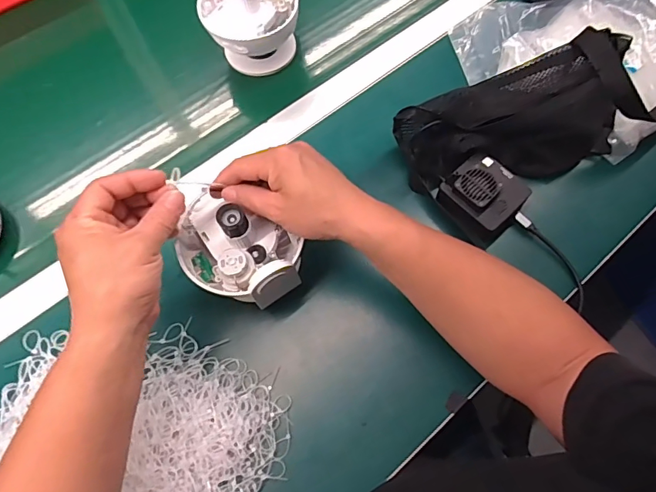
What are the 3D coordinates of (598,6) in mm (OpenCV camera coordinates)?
(341, -303, 538)

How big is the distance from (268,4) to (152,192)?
29.5 cm

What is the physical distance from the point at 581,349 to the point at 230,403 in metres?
0.309

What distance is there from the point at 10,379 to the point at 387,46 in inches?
22.55

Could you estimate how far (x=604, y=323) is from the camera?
3.542 ft

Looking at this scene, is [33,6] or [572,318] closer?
[572,318]

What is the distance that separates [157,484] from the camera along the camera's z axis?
1.337 ft

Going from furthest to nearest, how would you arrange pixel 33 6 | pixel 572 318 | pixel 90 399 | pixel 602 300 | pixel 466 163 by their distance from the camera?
pixel 602 300
pixel 33 6
pixel 466 163
pixel 572 318
pixel 90 399

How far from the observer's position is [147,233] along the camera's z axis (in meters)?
0.359

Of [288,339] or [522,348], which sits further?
[288,339]

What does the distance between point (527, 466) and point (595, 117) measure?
1.218 feet

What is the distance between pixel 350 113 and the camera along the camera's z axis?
0.572 metres

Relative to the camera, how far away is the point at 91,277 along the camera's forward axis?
1.096ft

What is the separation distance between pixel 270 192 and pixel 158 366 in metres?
0.210

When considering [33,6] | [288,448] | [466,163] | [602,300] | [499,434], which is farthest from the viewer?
[602,300]

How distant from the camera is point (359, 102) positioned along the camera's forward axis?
57.5 centimetres

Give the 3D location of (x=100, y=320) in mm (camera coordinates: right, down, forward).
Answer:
(-155, 50, 332)

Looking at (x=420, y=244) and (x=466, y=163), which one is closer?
(x=420, y=244)

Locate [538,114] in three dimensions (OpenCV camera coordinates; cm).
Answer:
(22.8, -14.2, 47.1)

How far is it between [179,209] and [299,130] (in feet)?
0.762

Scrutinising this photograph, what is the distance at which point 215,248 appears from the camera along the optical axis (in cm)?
43.6

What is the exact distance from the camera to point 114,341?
33.7 cm

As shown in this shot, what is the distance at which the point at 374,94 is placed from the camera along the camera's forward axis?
1.885 ft
